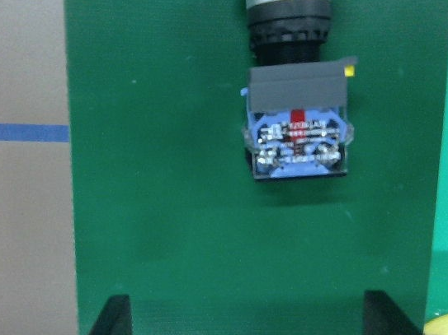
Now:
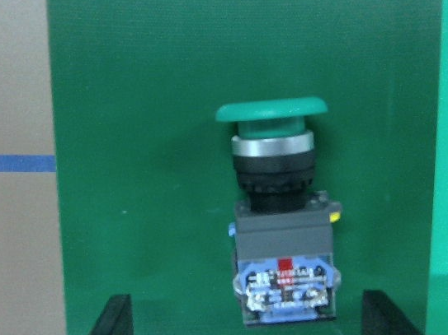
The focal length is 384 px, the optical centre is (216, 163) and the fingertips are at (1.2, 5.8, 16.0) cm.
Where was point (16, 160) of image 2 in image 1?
[24, 130]
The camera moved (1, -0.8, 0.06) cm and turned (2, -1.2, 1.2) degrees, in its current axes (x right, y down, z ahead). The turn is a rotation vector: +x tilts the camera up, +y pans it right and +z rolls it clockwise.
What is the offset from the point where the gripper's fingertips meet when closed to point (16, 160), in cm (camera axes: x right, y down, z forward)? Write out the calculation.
Same point in image 1: (24, 130)
Lens distortion: small
Corrected for the turn = (24, 130) rotated by (-2, 1.2, -1.2) degrees = (34, 148)
Parallax in x = 34 - 16 = 18 px
Pixels from centre = 34 - 216 = -182 px
Depth = (focal length · move right - pixels from centre · move ahead) / parallax = (384 · 1 - (-182) · 0.06) / 18 = (384 - (-10.92)) / 18 = 394.92 / 18 = 21.9 cm
Right of the camera = (x - centre x) · depth / focal length = (16 - 216) · 21.9 / 384 = -11.4 cm
Down from the camera = (y - centre y) · depth / focal length = (160 - 163) · 21.9 / 384 = -0.2 cm
Offset = (right, down, depth) - fingertips = (-11.4, -0.2, 21.9) - (1.2, 5.8, 16.0) = (-12.6, -6.0, 5.9) cm
Between the fingers? no
